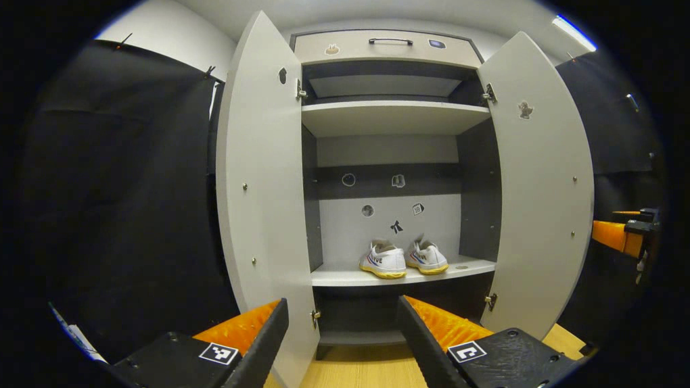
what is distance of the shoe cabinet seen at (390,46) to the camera 45.2 cm.
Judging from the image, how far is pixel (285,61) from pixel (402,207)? 57.0 cm.
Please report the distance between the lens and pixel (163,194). 65.7 cm.
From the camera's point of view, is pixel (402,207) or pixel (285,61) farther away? Pixel (402,207).
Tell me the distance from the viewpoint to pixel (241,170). 22.9 cm.
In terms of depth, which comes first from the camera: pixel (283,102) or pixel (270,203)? Pixel (270,203).
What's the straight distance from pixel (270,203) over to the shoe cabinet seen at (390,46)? 54.8 cm.
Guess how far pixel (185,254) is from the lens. 71.0 cm.
